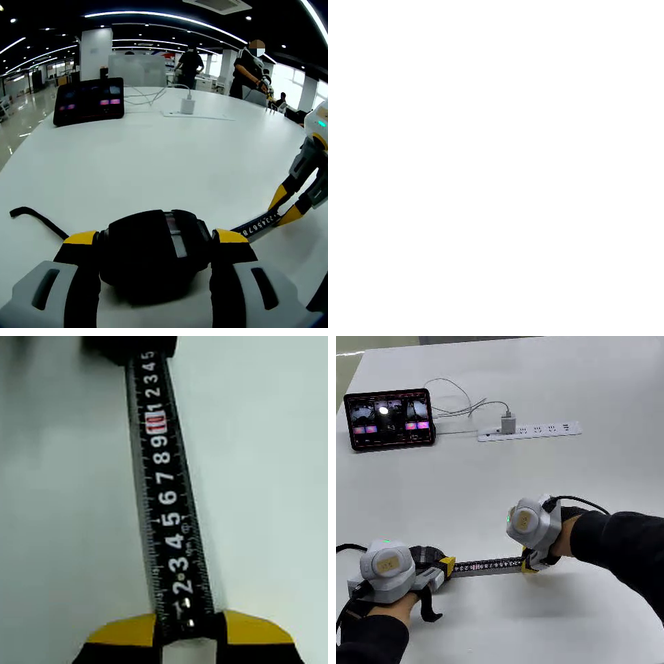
1. Estimate the camera's range to the surface at (239, 522).
A. 14.2cm
B. 29.9cm
A
2. Estimate the camera's range to the surface at (268, 644).
A. 8.1cm
B. 12.8cm
C. 5.1cm
A
3. Estimate the camera's range to the surface at (210, 338).
A. 26.3cm
B. 7.5cm
C. 17.3cm
D. 11.4cm
C
